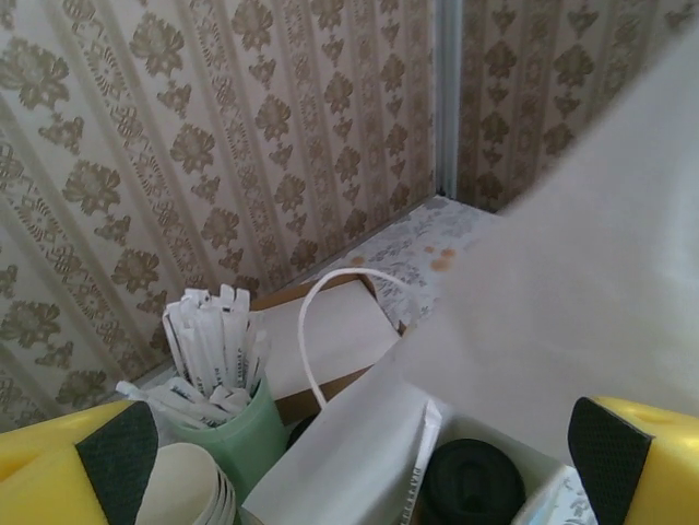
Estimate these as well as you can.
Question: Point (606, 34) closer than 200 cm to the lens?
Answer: Yes.

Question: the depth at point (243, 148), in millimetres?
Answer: 665 mm.

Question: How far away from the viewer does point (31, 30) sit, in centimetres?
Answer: 44.5 cm.

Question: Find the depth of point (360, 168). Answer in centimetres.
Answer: 86.4 cm.

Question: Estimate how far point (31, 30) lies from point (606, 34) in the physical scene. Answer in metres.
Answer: 0.786 m.

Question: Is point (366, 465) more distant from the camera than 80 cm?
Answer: No.

